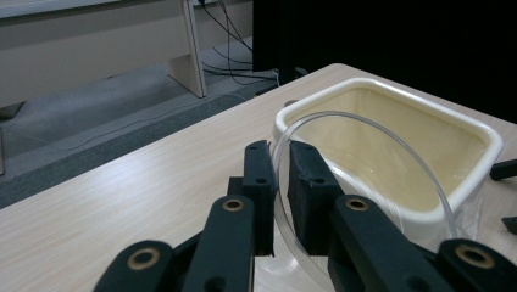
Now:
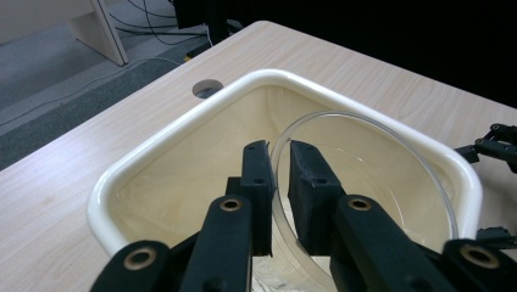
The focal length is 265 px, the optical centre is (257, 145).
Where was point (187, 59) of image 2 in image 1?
[255, 96]
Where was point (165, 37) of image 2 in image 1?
[239, 78]
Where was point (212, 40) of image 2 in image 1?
[280, 82]
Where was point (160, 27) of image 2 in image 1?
[237, 70]
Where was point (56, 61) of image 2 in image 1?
[151, 90]
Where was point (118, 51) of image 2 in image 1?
[201, 86]
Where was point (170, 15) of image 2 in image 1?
[247, 61]
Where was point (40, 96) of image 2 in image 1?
[136, 115]
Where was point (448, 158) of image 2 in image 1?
[482, 129]
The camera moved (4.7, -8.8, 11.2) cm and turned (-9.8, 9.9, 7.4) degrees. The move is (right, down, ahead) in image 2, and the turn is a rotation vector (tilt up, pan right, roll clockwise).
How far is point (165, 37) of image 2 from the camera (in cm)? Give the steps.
Match in image 1: (239, 78)
Lens distortion: small
Corrected for the turn = (239, 78) rotated by (9.8, -9.9, -7.4) degrees = (177, 30)
Shift in x = 177 - 165 = 12 px
Pixels from centre = 177 - 257 = -80 px
Depth = (focal length · move right - pixels from centre · move ahead) / shift = (265 · 4.7 - (-80) · 11.2) / 12 = (1245.5 - (-896)) / 12 = 2141.5 / 12 = 178.5 cm
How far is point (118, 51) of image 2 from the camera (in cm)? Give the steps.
Match in image 1: (201, 86)
Lens distortion: small
Corrected for the turn = (201, 86) rotated by (9.8, -9.9, -7.4) degrees = (135, 43)
Shift in x = 135 - 118 = 17 px
Pixels from centre = 135 - 257 = -122 px
Depth = (focal length · move right - pixels from centre · move ahead) / shift = (265 · 4.7 - (-122) · 11.2) / 17 = (1245.5 - (-1366.4)) / 17 = 2611.9 / 17 = 153.6 cm
